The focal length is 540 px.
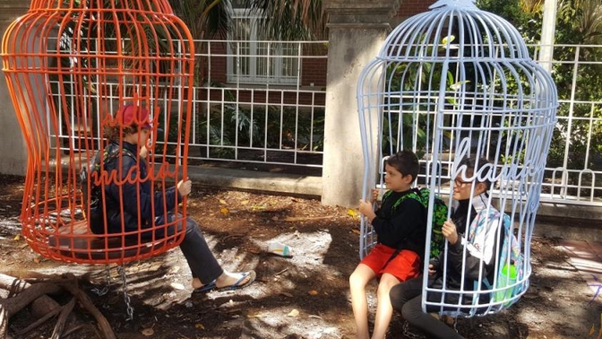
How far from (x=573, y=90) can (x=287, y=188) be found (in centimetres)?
302

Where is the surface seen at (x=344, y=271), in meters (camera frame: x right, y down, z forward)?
(0.34, 0.81, 4.30)

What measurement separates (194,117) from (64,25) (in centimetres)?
385

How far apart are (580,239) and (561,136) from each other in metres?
2.71

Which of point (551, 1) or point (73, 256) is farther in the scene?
point (551, 1)

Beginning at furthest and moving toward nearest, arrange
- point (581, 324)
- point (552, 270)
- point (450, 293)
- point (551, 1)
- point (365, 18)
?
point (551, 1)
point (365, 18)
point (552, 270)
point (581, 324)
point (450, 293)

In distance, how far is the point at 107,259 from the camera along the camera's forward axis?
3.00m

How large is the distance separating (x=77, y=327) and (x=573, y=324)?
313 cm

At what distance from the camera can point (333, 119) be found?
5.59 meters

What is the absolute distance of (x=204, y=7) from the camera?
8.16 meters

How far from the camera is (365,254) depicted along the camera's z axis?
3659mm

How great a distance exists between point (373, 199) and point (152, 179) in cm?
133

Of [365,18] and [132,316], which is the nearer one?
[132,316]

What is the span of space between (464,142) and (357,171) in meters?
2.90

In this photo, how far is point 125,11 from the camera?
2842mm

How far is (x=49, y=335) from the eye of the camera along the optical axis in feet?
10.1

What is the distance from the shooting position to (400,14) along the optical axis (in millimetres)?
12101

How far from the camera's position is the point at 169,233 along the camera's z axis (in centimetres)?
330

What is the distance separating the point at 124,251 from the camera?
9.95ft

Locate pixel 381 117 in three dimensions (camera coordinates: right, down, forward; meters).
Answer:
(0.68, -0.44, 4.56)

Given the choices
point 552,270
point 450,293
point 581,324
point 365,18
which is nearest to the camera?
point 450,293

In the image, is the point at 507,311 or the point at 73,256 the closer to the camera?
the point at 73,256

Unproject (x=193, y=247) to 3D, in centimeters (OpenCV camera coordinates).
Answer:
(-71, 51, 355)
